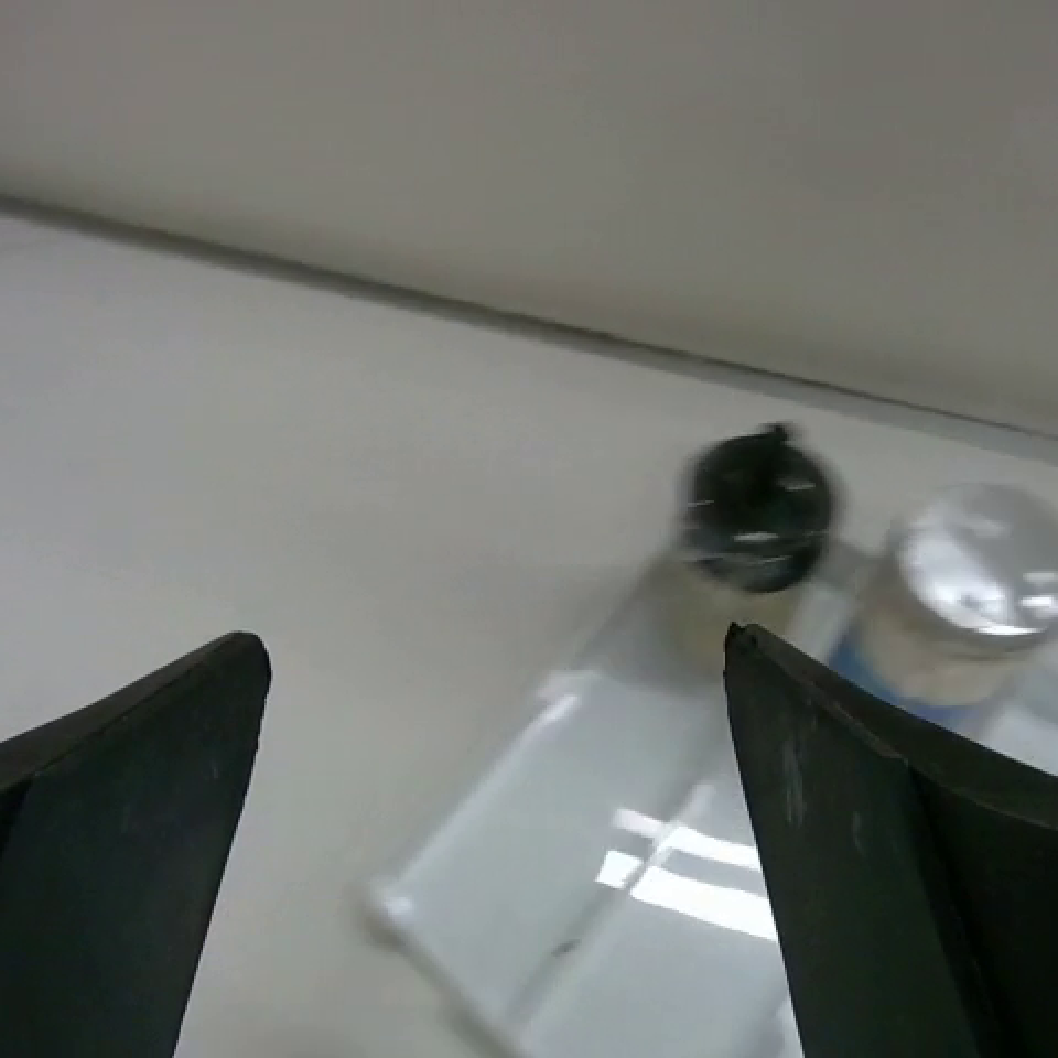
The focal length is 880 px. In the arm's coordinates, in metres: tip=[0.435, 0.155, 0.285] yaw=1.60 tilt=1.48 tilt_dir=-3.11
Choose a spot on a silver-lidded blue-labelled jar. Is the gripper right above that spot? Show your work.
Silver-lidded blue-labelled jar: pixel (977, 583)
Where the gripper would land: (547, 934)
Offset right in the image ≈ 0.142 m
Offset up in the image ≈ 0.074 m
Image right, in the arm's axes = (cos(yaw), sin(yaw)) = (cos(1.60), sin(1.60)) = (-0.029, 1.000)
Image up, in the arm's axes = (-sin(yaw), cos(yaw)) = (-1.000, -0.029)
Move = offset right × image right + offset up × image up = 0.142 × (-0.029, 1.000) + 0.074 × (-1.000, -0.029) = (-0.078, 0.140) m
Target = tip + move = (0.435, 0.155) + (-0.078, 0.140) = (0.357, 0.295) m
Length of the move = √((-0.078)² + 0.140²) = 0.160 m
Lined up (within 0.02 m)? 0.160 ≥ 0.02, so no
